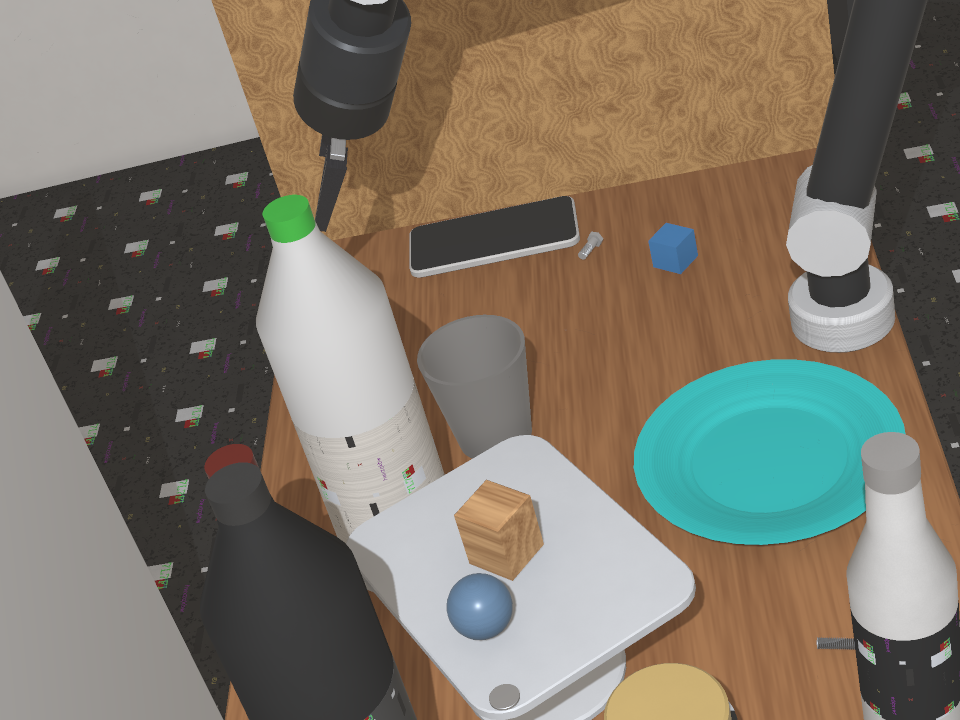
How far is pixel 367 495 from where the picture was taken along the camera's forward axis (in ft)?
3.704

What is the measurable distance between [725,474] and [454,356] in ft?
0.765

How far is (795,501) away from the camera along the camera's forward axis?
3.839 ft

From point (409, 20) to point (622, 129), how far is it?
16.83 inches

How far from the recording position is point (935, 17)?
11.277ft

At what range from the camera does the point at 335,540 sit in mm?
888

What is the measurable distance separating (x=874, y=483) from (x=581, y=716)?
0.954ft

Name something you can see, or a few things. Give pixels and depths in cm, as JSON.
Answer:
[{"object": "block", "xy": [673, 248], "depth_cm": 139.9}, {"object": "bolt", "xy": [591, 243], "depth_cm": 146.1}]

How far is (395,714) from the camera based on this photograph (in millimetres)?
927

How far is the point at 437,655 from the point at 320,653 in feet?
0.469

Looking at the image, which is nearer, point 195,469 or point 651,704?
point 651,704

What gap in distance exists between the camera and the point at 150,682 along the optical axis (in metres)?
1.813

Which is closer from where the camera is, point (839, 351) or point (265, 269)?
point (839, 351)

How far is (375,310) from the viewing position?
106.2cm

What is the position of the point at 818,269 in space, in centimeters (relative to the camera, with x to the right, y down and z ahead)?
(25.6, -6.8, 124.6)

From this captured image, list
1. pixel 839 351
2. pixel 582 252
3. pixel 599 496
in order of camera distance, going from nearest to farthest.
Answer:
1. pixel 599 496
2. pixel 839 351
3. pixel 582 252

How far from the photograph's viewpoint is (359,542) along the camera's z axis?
1083mm

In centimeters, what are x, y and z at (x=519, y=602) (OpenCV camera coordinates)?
(2.4, 14.9, 101.0)
